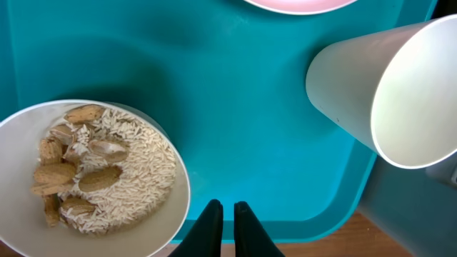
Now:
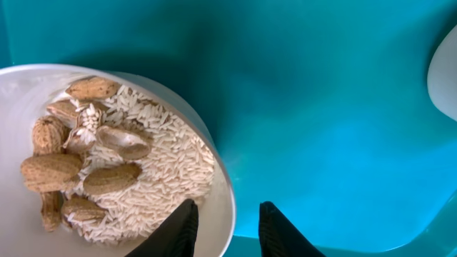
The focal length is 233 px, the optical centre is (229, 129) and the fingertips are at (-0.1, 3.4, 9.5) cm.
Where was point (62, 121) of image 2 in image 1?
[60, 139]
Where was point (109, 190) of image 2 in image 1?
[99, 187]
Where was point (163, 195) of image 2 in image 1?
[140, 188]
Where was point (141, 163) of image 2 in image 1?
[121, 165]
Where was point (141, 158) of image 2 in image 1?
[121, 160]
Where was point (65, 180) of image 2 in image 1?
[64, 183]
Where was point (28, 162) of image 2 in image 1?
[39, 169]
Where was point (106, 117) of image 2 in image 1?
[94, 133]
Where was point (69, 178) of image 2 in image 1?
[67, 181]
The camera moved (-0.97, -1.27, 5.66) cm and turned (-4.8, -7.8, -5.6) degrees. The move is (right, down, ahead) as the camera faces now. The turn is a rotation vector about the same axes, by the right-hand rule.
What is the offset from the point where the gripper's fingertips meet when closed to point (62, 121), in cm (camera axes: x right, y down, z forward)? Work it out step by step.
Match in image 1: (60, 139)
Lens distortion: small
Corrected for the turn = (60, 139) rotated by (4.8, 7.8, 5.6) degrees = (105, 106)
Disparity in x = 105 - 62 = 43 px
Pixels from centre = 105 - 229 = -124 px
Depth = (focal length * move right - pixels from centre * move ahead) / disparity = (233 * (-0.97) - (-124) * 5.66) / 43 = (-226.01 - (-701.84)) / 43 = 475.83 / 43 = 11.1 cm
Right of the camera = (x - centre x) * depth / focal length = (62 - 229) * 11.1 / 233 = -8.0 cm
Down from the camera = (y - centre y) * depth / focal length = (121 - 129) * 11.1 / 233 = -0.4 cm
Offset = (right, down, depth) - fingertips = (-8.0, -0.4, 11.1) - (-0.1, 3.4, 9.5) = (-7.9, -3.8, 1.6) cm
If I closed now, would that point be between the fingertips? no
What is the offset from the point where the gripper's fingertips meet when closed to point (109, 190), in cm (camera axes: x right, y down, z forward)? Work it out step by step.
Match in image 1: (99, 187)
Lens distortion: small
Corrected for the turn = (99, 187) rotated by (4.8, 7.8, 5.6) degrees = (136, 153)
Disparity in y = 153 - 190 = -37 px
Pixels from centre = 153 - 129 = 24 px
Depth = (focal length * move down - pixels from centre * move ahead) / disparity = (233 * (-1.27) - 24 * 5.66) / (-37) = (-295.91 - 135.84) / (-37) = -431.75 / (-37) = 11.7 cm
Right of the camera = (x - centre x) * depth / focal length = (109 - 229) * 11.7 / 233 = -6.0 cm
Down from the camera = (y - centre y) * depth / focal length = (190 - 129) * 11.7 / 233 = 3.1 cm
Offset = (right, down, depth) - fingertips = (-6.0, 3.1, 11.7) - (-0.1, 3.4, 9.5) = (-5.9, -0.3, 2.2) cm
If I closed now, would that point be between the fingertips? no
